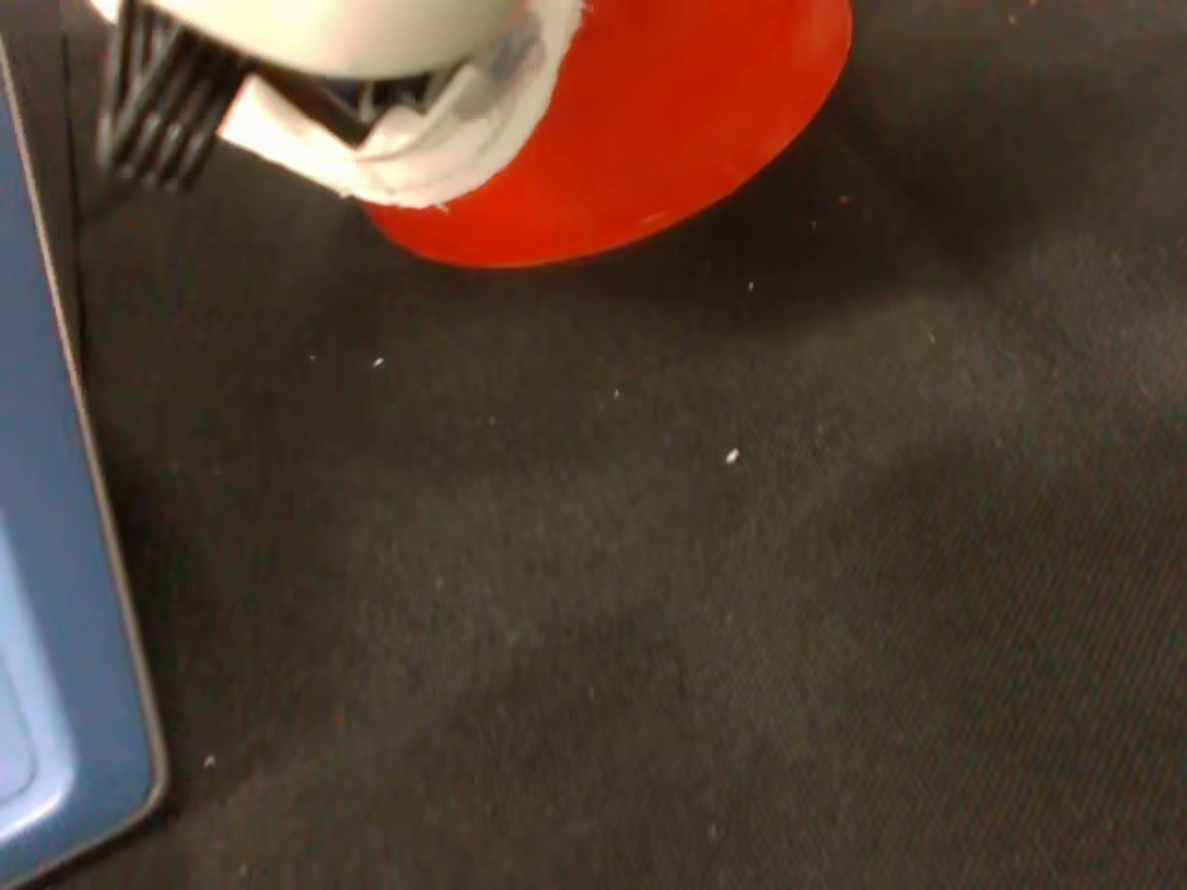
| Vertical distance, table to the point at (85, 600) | 2.3 cm |
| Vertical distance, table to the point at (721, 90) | 1.6 cm |
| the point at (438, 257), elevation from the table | 0.0 cm |
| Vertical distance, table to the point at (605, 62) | 2.9 cm |
